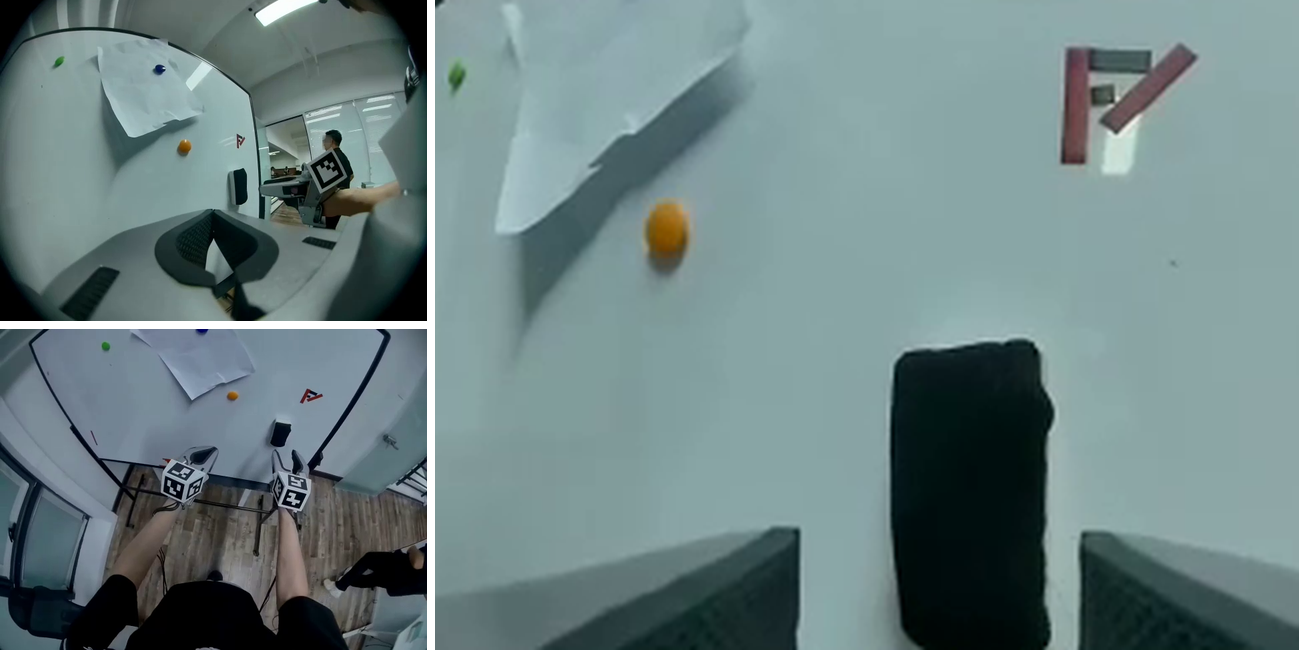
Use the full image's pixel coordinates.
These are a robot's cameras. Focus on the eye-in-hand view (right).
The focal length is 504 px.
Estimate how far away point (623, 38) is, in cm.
30.8
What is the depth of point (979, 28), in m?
0.229
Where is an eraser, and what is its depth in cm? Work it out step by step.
Position in the image: (972, 503)
Edges: (891, 502), (1046, 502)
Apparent size = 1046 - 891 = 155 px
Real size ≈ 5.4 cm
Distance from the camera = focal length × real size / apparent size = 504 × 5.4 / 155 = 17.6 cm
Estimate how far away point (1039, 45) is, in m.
0.218
